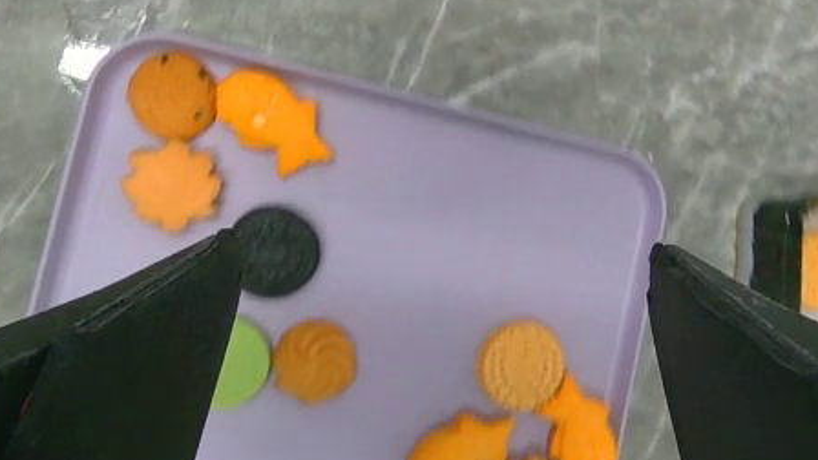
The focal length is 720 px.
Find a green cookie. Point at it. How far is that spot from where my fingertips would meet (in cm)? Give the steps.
Where the fingertips would meet: at (441, 255), depth ≈ 14.9 cm
Green cookie: at (247, 353), depth ≈ 34.8 cm
Ahead = object depth − fingertip depth = 34.8 − 14.9 = 19.9 cm
Right of the fingertips ≈ -10.3 cm
Down from the fingertips ≈ 7.1 cm
Straight-line distance = √(ahead² + right² + down²) = √(19.9² + (-10.3)² + 7.1²) = 23.5 cm
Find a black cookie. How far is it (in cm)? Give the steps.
Position in the image: (280, 243)
Opposite edges: (272, 207), (286, 295)
Size in pixels = √((286 − 272)² + (295 − 207)²) = 89 px
Real size ≈ 4.4 cm
Distance from the camera = focal length × real size / size in pixels = 720 × 4.4 / 89 = 35.6 cm
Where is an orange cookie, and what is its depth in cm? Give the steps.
Position in the image: (170, 88)
Opposite edges: (141, 64), (206, 129)
Size in pixels = √((206 − 141)² + (129 − 64)²) = 92 px
Real size ≈ 4.3 cm
Distance from the camera = focal length × real size / size in pixels = 720 × 4.3 / 92 = 33.7 cm
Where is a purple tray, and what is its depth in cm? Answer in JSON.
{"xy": [462, 221], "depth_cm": 38.6}
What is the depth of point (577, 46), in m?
0.410
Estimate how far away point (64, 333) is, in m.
0.092
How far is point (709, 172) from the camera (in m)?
0.429
